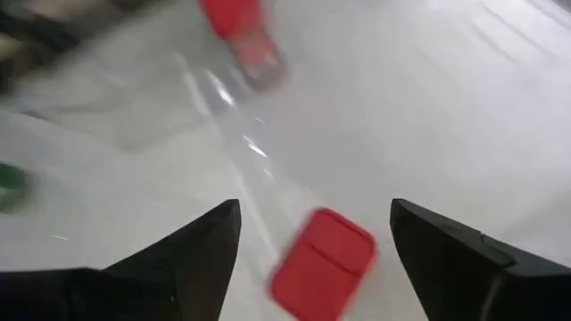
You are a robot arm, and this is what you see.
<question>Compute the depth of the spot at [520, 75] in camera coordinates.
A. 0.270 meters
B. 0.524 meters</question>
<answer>A</answer>
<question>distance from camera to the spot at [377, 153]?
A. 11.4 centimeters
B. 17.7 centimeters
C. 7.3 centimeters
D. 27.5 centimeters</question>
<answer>D</answer>
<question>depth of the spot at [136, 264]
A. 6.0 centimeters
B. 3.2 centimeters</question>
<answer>A</answer>
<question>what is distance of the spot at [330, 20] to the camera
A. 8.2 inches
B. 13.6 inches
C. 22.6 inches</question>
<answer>B</answer>
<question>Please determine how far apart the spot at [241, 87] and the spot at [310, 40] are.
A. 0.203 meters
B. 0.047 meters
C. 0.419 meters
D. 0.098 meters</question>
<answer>D</answer>
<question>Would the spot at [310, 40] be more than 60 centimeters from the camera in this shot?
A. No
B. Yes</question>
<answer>A</answer>
